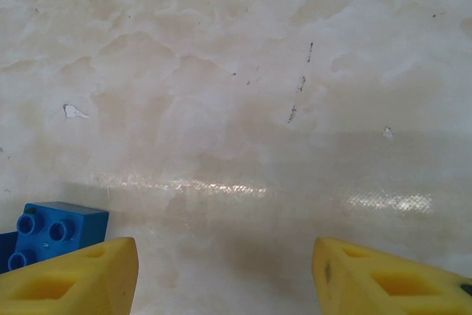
**Would panning the wrist camera slightly right bring the blue studded plastic brick at 53,229 nearer the image centre?**
no

**If you stood in front of the camera looking at it, would the blue studded plastic brick at 53,229 be on your right?**
yes

